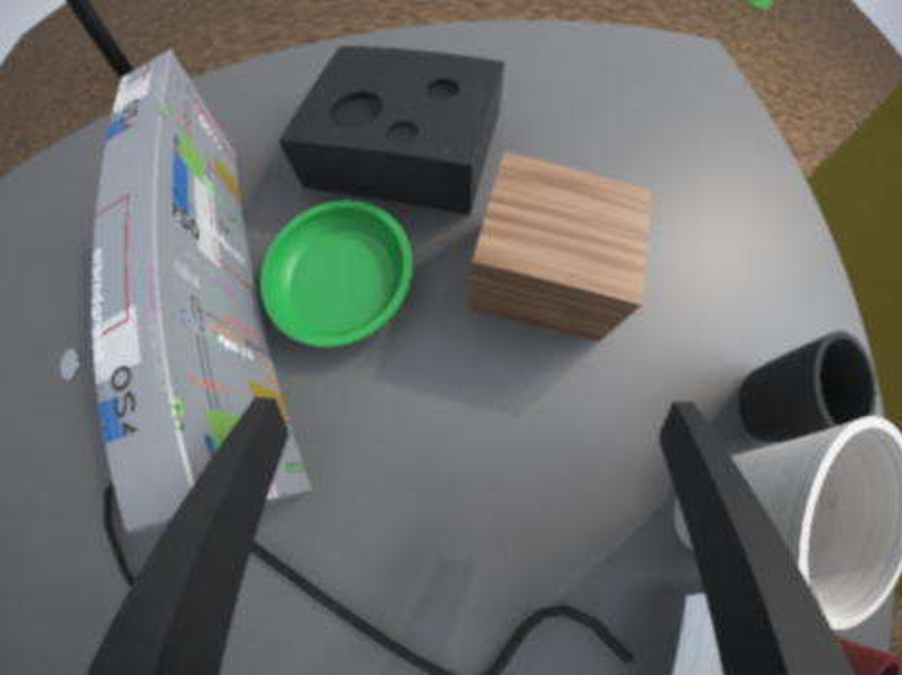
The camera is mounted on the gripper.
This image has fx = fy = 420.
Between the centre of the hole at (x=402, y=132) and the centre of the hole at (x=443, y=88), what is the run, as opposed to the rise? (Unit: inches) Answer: 1.4
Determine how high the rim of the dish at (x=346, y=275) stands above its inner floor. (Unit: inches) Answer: 0.5
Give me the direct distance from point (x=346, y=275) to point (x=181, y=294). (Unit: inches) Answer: 3.4
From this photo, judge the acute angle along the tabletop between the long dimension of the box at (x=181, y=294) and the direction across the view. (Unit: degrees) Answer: 68
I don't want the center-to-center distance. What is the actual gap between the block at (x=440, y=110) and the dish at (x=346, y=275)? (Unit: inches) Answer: 0.5
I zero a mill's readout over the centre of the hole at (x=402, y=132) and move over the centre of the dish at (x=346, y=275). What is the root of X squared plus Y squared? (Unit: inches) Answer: 2.5
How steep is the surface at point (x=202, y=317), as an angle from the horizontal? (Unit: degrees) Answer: 90
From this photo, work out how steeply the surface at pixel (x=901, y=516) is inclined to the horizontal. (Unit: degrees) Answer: 83
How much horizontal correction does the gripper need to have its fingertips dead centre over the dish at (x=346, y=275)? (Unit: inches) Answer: 3.6
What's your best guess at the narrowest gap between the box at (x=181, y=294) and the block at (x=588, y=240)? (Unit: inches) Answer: 3.7
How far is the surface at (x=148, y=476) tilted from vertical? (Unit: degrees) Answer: 90
